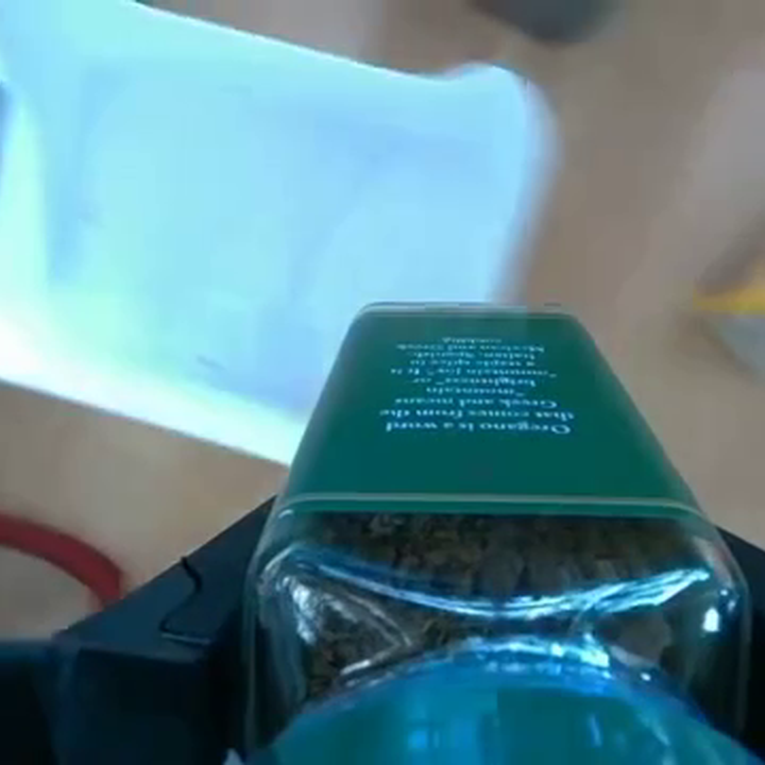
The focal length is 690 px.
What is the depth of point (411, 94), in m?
0.285
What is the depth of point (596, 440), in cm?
8.2
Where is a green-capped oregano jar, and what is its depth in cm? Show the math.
Position in the image: (491, 540)
Endpoints: (267, 527), (700, 512)
Size in pixels = √((700 − 267)² + (527 − 512)²) = 433 px
Real size ≈ 4.4 cm
Depth = focal length × real size ÷ size in pixels = 690 × 4.4 ÷ 433 = 7.0 cm
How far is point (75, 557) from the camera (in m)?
0.316
